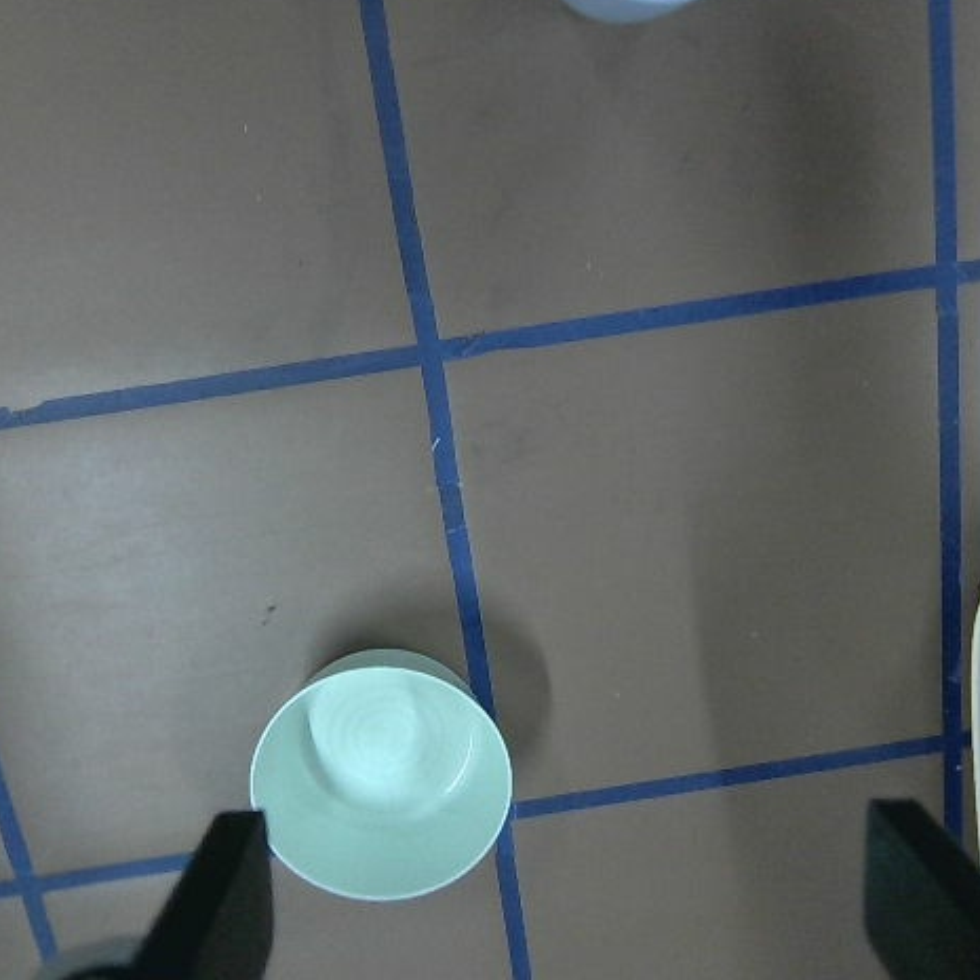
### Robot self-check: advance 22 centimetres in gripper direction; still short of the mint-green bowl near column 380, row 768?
Yes

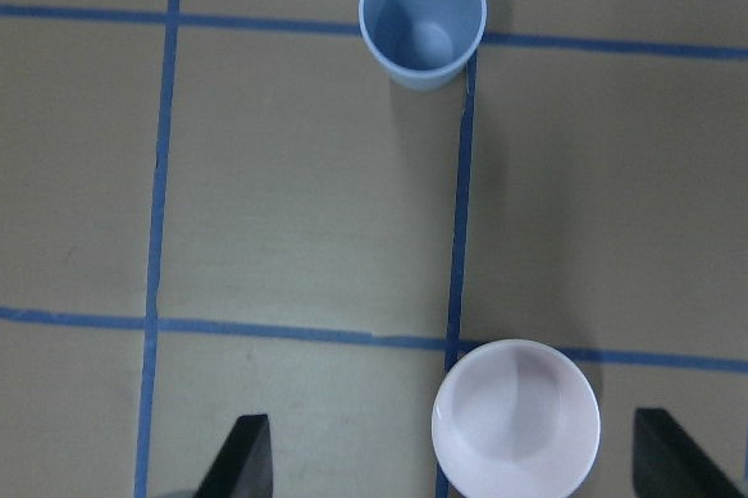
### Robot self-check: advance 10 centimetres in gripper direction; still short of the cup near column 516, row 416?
Yes

